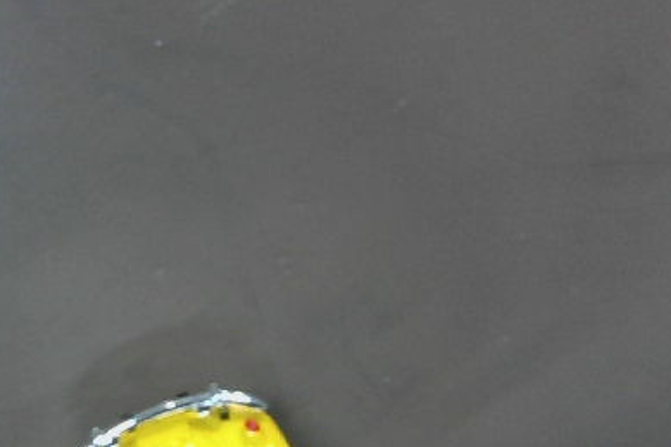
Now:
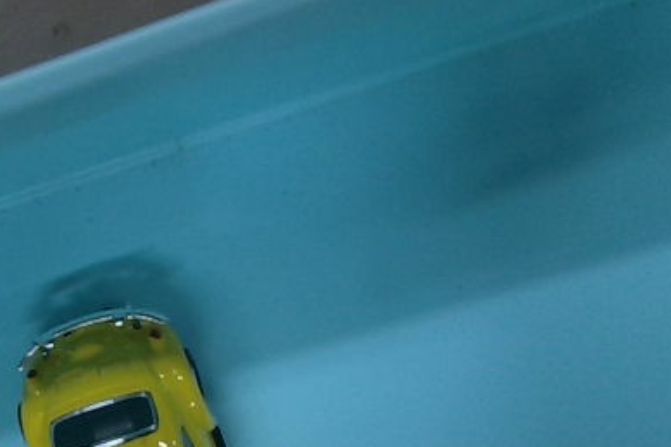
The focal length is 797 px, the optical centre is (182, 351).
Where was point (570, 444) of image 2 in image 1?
out of view
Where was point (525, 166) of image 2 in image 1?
out of view
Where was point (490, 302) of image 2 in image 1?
out of view
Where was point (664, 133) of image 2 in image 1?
out of view
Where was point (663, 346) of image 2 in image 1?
out of view
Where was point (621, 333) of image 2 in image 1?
out of view
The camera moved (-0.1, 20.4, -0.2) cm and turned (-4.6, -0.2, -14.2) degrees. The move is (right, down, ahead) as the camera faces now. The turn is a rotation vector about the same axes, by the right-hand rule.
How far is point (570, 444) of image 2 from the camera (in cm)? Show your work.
Match in image 1: out of view, so can't triangulate
Depth ≈ 21.0 cm
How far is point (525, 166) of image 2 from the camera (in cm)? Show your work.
Match in image 1: out of view, so can't triangulate
Depth ≈ 19.5 cm
